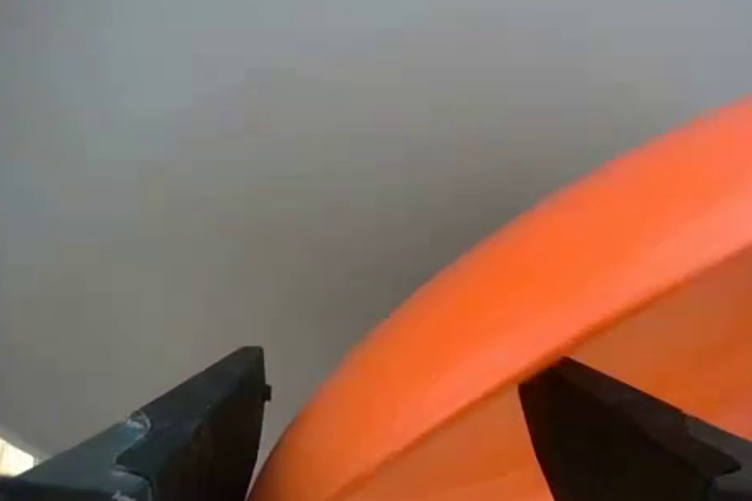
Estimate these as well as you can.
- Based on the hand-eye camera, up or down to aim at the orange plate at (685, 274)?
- up
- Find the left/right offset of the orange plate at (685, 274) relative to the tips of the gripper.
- right by 2.6 centimeters
